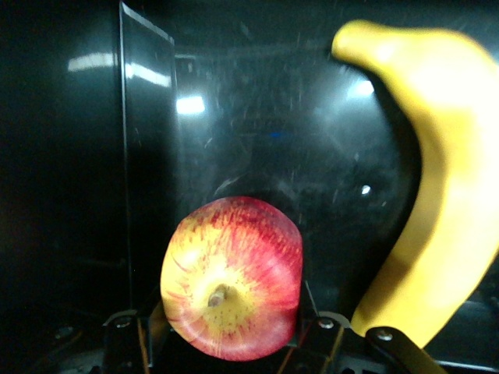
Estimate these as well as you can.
- how wide the apple at 231,276 is? [cm] Answer in a sentence.
- Measured across, the apple at 231,276 comes to 5.9 centimeters.
- Of the banana at 437,195 and the apple at 231,276, which has the smaller depth? Answer in a sentence.
- Of the banana at 437,195 and the apple at 231,276, the lower depth value goes to the apple.
